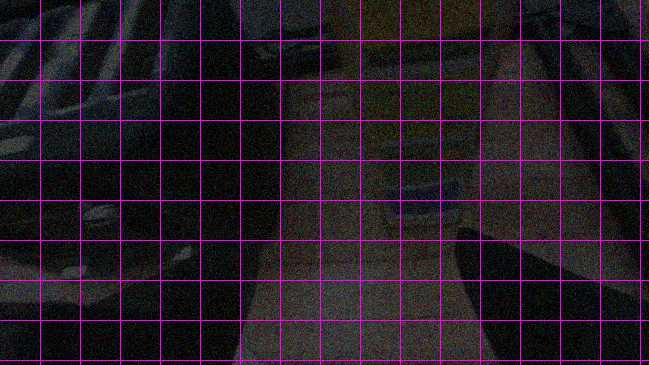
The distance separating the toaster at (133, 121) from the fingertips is 17.3 cm.
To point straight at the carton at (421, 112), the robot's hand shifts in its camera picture up.
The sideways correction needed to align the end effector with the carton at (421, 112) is 4.0 cm to the right.
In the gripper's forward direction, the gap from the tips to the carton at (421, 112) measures 7.9 cm.
